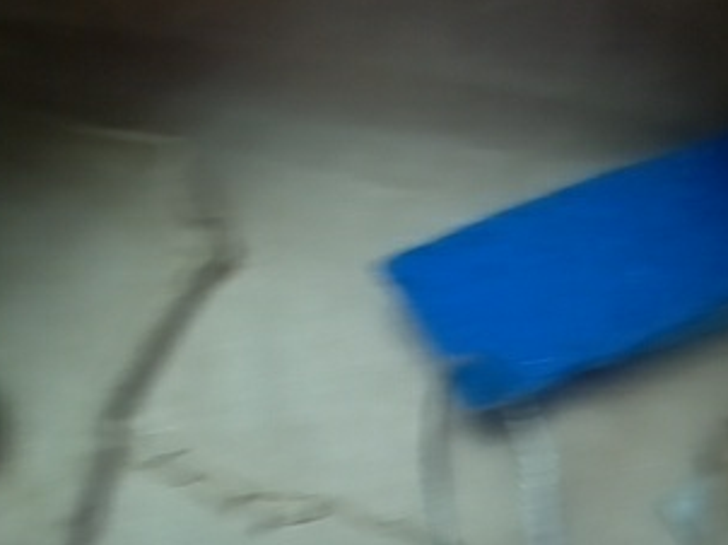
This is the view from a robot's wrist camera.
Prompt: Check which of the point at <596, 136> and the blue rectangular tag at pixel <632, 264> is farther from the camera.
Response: the point at <596, 136>

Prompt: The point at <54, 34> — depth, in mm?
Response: 166 millimeters

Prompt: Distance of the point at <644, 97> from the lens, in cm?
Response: 14.5 centimeters

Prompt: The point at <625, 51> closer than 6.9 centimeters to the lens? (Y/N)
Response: N

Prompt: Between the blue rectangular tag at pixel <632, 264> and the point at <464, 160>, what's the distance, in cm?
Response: 4.2 centimeters

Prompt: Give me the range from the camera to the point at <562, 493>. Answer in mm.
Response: 134 millimeters

